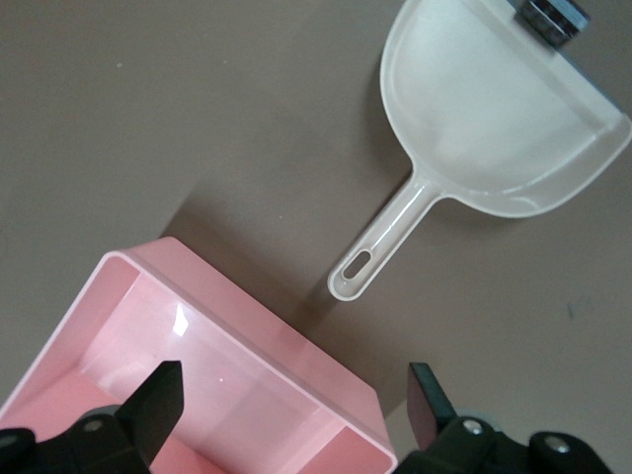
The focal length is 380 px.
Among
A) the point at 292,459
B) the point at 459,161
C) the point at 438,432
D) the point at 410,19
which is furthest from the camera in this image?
the point at 292,459

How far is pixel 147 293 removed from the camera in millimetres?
426

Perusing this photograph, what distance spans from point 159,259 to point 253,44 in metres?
0.217

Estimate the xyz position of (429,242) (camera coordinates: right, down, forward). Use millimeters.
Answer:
(114, 1, 396)

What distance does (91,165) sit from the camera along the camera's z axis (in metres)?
0.394

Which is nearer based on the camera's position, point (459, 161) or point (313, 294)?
point (459, 161)

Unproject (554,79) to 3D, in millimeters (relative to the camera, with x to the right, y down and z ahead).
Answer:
(215, -148, 346)

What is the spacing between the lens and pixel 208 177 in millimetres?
390

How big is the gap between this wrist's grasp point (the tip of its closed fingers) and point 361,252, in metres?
0.179

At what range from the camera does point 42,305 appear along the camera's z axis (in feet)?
1.442

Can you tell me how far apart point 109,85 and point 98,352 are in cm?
30.0

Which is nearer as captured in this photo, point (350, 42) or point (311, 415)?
point (350, 42)

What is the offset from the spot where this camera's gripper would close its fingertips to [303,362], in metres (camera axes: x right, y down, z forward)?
(-0.005, 0.056, 0.209)

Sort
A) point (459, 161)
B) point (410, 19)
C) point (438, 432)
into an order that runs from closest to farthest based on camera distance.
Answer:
point (438, 432) < point (410, 19) < point (459, 161)

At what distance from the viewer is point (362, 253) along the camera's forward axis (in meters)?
0.358

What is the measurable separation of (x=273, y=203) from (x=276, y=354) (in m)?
0.148

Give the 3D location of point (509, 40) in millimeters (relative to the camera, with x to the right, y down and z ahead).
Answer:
(170, -180, 340)

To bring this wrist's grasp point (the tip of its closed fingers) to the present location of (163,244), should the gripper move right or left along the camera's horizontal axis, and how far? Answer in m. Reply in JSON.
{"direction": "left", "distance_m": 0.143}

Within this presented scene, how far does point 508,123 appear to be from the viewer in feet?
1.188

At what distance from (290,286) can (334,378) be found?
10.5cm

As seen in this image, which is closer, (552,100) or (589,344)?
(552,100)

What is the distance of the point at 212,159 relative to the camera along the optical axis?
1.265 feet

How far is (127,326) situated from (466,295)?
381mm

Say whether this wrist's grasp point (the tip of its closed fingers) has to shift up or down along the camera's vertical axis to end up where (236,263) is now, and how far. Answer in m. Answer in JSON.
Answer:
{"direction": "up", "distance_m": 0.039}

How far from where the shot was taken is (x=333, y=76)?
1.179 feet

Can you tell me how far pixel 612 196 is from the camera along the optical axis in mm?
374

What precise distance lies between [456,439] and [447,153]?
318 millimetres
